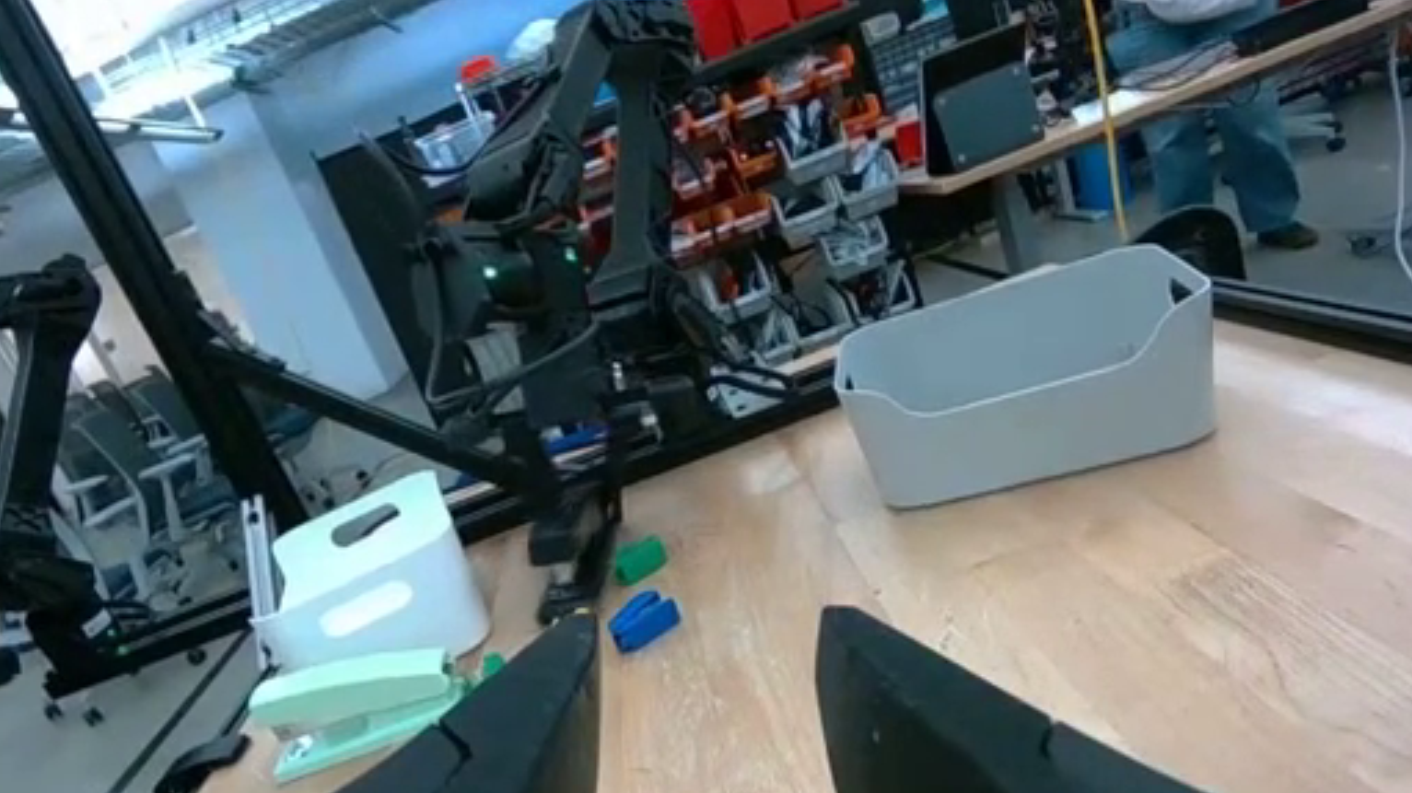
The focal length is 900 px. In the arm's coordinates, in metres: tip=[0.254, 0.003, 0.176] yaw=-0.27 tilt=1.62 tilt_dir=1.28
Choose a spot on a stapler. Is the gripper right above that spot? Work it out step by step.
Stapler: at (344, 708)
Going straight down, the gripper lands: below the image
Offset right in the image ≈ -0.235 m
Offset up in the image ≈ 0.342 m
Image right, in the arm's axes = (cos(yaw), sin(yaw)) = (cos(-0.27), sin(-0.27)) = (0.964, -0.267)
Image up, in the arm's axes = (-sin(yaw), cos(yaw)) = (0.267, 0.964)
Move = offset right * image right + offset up * image up = -0.235 * (0.964, -0.267) + 0.342 * (0.267, 0.964) = (-0.135, 0.392) m
Goal = tip + move = (0.254, 0.003) + (-0.135, 0.392) = (0.119, 0.395) m
Length of the move = sqrt((-0.135)^2 + 0.392^2) = 0.415 m
Lined up (within 0.02 m)? 0.415 >= 0.02, so no
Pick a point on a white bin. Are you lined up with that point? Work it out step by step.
White bin: at (998, 421)
Going straight down, the gripper lands: below the image
Offset right in the image ≈ 0.157 m
Offset up in the image ≈ 0.374 m
Image right, in the arm's axes = (cos(yaw), sin(yaw)) = (cos(-0.27), sin(-0.27)) = (0.964, -0.267)
Image up, in the arm's axes = (-sin(yaw), cos(yaw)) = (0.267, 0.964)
Move = offset right * image right + offset up * image up = 0.157 * (0.964, -0.267) + 0.374 * (0.267, 0.964) = (0.251, 0.319) m
Goal = tip + move = (0.254, 0.003) + (0.251, 0.319) = (0.505, 0.322) m
Length of the move = sqrt(0.251^2 + 0.319^2) = 0.406 m
Lined up (within 0.02 m)? 0.406 >= 0.02, so no
